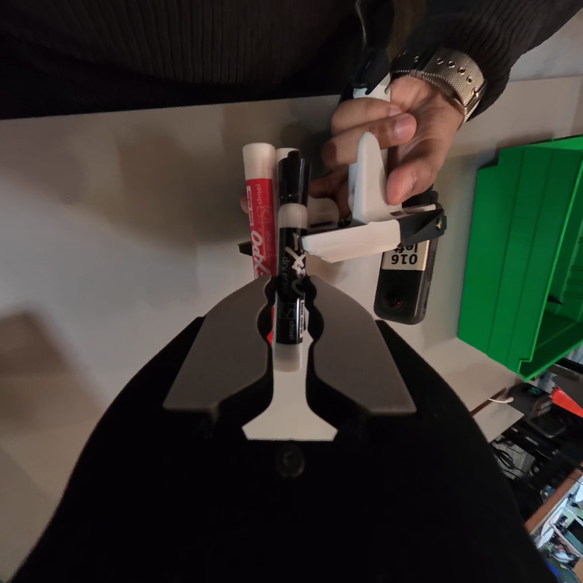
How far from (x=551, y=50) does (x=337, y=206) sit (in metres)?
0.625

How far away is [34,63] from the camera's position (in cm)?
15.0

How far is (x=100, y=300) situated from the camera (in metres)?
0.191

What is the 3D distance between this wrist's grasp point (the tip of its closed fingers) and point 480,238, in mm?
335

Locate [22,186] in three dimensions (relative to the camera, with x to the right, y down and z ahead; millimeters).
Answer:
(-171, -67, 156)

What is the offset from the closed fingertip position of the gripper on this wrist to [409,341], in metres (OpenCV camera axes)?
(0.179, 0.083, 0.225)

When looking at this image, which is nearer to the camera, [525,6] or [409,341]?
[525,6]

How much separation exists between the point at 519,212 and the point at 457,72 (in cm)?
21.0

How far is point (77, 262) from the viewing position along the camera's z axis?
0.587 ft

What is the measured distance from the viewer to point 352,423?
6.1 cm

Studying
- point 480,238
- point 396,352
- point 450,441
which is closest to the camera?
point 450,441

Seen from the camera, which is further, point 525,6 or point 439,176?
point 439,176

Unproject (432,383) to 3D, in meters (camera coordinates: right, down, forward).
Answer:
(0.042, 0.027, 0.072)

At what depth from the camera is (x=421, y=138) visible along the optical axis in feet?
0.536

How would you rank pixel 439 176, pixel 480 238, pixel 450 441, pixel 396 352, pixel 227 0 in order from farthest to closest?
pixel 480 238 > pixel 439 176 > pixel 227 0 > pixel 396 352 > pixel 450 441

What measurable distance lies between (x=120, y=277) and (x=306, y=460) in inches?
7.99

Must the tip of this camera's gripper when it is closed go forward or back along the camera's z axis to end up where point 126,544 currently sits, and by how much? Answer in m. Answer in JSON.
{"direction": "back", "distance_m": 0.106}

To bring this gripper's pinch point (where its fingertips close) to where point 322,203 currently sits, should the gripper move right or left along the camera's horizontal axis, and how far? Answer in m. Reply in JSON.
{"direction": "right", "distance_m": 0.025}

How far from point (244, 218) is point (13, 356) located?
0.200 metres

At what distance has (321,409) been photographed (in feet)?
0.245

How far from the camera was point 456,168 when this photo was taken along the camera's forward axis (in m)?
0.306

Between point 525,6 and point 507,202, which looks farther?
point 507,202

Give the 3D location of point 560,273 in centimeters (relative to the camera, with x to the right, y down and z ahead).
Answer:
(46.2, -3.1, 42.0)

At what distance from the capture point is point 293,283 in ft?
0.445

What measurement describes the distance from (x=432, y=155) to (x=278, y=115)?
0.420ft

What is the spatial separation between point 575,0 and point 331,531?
334 millimetres

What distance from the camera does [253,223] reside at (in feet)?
0.455
